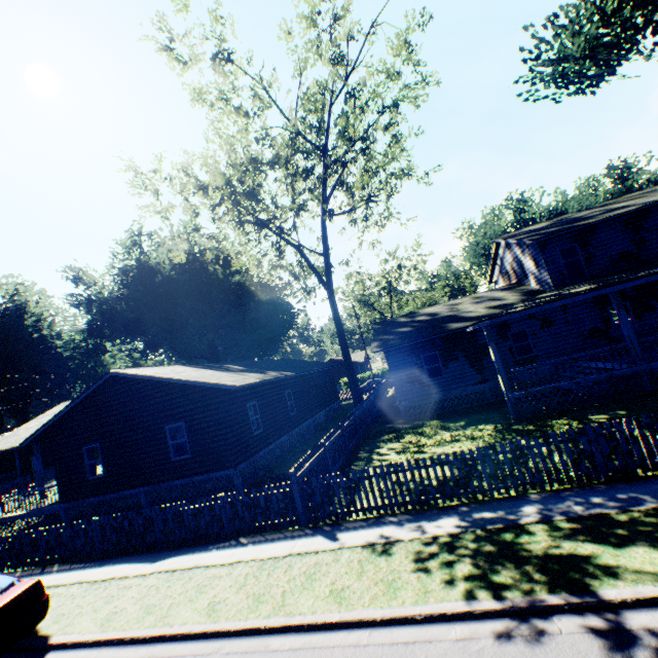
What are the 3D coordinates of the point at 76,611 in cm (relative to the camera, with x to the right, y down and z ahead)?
(-599, 670, 781)

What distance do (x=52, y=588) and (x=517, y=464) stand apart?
43.3ft

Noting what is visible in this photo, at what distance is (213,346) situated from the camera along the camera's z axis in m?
38.8

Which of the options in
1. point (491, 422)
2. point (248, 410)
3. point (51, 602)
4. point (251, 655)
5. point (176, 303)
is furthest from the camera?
point (176, 303)

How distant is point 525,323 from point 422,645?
58.1 ft

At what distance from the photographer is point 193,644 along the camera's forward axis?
19.3ft

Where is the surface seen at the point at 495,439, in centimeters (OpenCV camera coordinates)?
(627, 418, 1243)

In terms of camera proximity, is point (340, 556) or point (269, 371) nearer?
point (340, 556)

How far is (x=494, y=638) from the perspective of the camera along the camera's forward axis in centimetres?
446

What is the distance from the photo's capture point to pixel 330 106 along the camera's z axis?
77.0 ft

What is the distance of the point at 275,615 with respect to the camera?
5.88 m

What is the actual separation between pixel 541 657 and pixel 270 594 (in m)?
4.64

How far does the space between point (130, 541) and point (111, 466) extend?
261 inches

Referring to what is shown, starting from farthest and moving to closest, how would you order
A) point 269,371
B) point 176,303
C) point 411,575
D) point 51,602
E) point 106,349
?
point 106,349, point 176,303, point 269,371, point 51,602, point 411,575

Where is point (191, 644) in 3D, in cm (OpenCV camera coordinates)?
(-246, 564, 589)

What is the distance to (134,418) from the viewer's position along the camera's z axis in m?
15.7

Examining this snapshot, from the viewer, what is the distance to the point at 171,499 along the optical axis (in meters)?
16.1

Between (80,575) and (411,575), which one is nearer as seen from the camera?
(411,575)

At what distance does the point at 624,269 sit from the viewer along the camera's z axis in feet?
56.8

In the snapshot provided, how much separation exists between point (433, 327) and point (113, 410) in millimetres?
17763

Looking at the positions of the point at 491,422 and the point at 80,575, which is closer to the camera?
the point at 80,575

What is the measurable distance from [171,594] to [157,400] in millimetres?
9559

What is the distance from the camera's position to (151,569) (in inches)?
354
